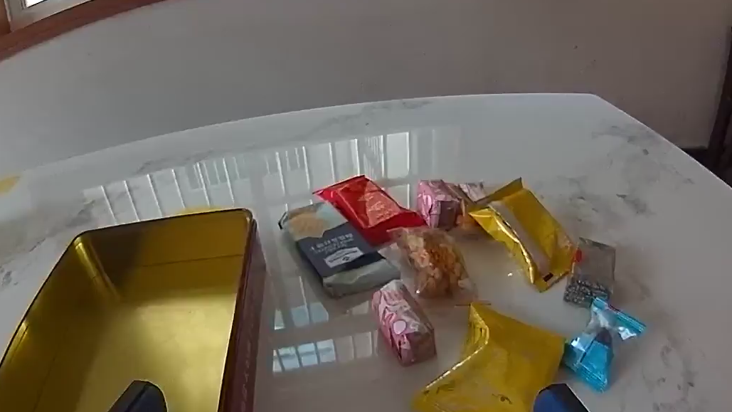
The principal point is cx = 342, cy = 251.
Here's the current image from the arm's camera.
Provide the 3D position vector of the gold pouch in the camera's frame, axes x right, y down, z forward, in centimetres. Answer: (8.0, 7.8, 24.3)
With axes x right, y down, z forward, give the vector in centimetres that goes from the camera to the blue candy. Answer: (16.9, 5.6, 25.0)
